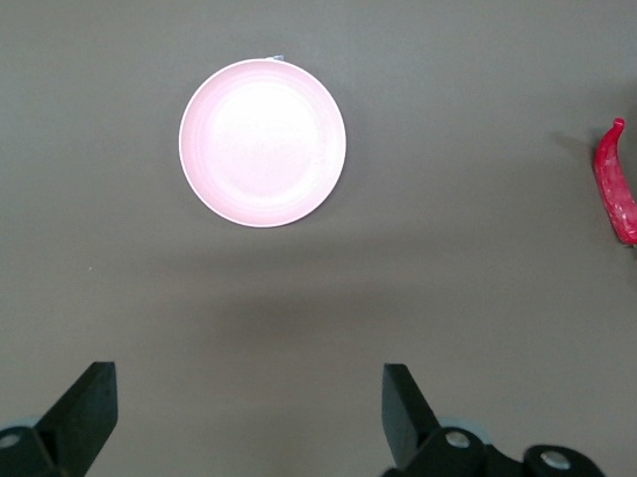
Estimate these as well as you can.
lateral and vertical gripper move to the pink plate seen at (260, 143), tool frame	Left: 0.012 m and up: 0.101 m.
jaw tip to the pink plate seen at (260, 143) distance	0.405 m.
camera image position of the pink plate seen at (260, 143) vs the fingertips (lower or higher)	Higher.
